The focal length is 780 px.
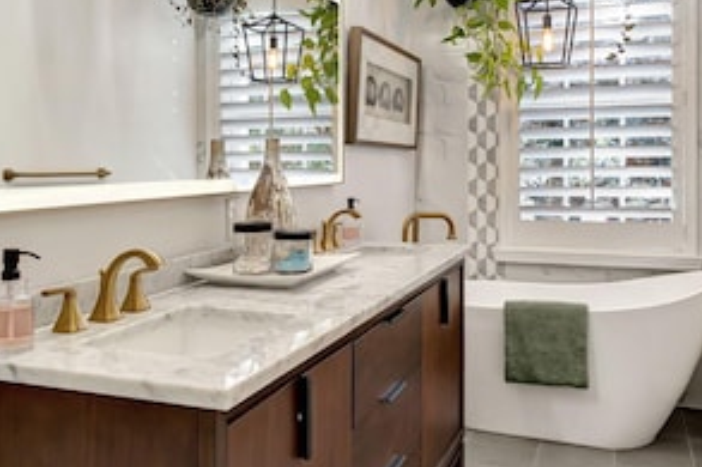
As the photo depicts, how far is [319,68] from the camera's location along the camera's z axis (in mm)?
2984

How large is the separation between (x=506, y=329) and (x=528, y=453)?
53 cm

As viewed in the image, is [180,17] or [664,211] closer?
[180,17]

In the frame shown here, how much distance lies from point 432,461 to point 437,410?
0.53 feet

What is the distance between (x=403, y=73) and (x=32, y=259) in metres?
2.79

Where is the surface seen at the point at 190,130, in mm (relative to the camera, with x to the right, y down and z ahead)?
(-456, -294, 2140)

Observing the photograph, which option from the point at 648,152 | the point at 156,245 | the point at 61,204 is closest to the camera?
the point at 61,204

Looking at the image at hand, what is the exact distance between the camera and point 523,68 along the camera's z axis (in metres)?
4.23

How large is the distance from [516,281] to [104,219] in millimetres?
2980

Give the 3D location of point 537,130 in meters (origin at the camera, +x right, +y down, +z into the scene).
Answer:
(1.02, -0.58, 4.34)

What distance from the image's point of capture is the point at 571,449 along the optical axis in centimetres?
360

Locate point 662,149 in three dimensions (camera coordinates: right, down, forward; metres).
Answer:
(1.60, -0.45, 4.16)

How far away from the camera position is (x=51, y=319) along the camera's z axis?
1618 mm

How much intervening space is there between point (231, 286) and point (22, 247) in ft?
2.24

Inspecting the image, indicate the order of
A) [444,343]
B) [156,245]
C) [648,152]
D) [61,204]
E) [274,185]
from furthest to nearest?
1. [648,152]
2. [444,343]
3. [274,185]
4. [156,245]
5. [61,204]

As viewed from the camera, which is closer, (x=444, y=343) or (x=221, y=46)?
(x=221, y=46)

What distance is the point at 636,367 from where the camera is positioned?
11.5 feet

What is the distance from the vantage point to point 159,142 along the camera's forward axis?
78.9 inches

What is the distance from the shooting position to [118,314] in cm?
175

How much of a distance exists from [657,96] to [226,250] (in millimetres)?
2756

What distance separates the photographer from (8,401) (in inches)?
53.0

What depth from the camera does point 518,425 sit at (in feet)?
12.2

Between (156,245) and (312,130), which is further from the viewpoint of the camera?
(312,130)
